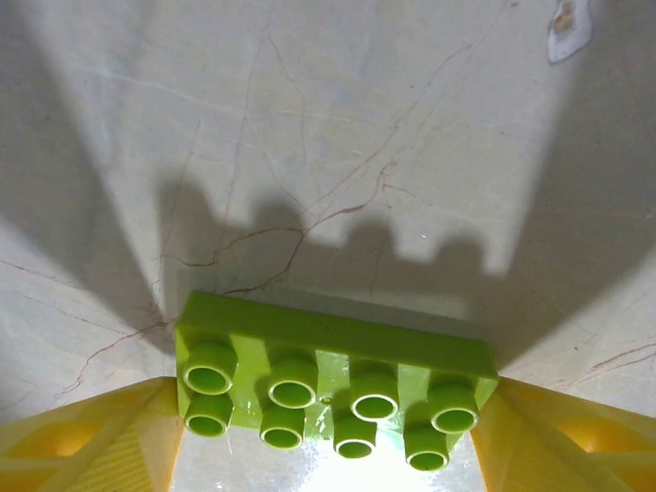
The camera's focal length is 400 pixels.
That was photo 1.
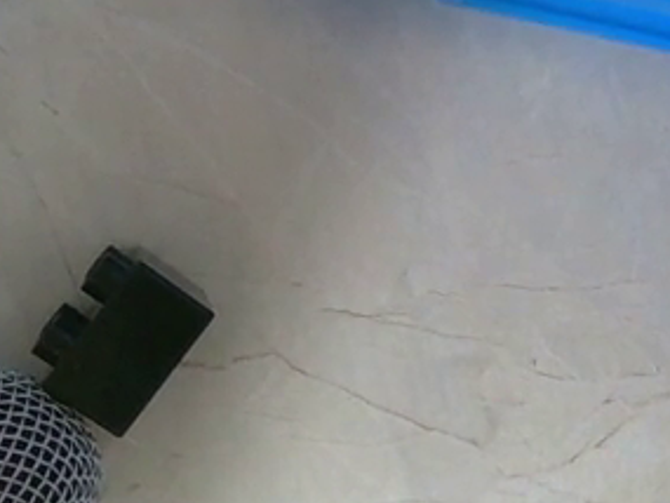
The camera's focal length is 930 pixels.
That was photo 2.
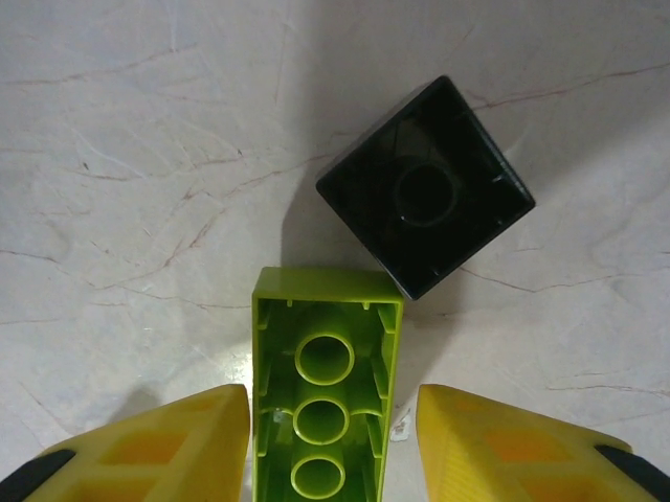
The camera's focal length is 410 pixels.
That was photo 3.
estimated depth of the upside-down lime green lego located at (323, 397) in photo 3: 9 centimetres
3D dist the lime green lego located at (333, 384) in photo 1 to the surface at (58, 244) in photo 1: 6 centimetres
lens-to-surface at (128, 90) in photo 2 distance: 21 centimetres
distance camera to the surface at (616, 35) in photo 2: 21 centimetres
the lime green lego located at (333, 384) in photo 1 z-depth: 8 centimetres
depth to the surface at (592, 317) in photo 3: 11 centimetres
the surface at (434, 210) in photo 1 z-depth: 7 centimetres
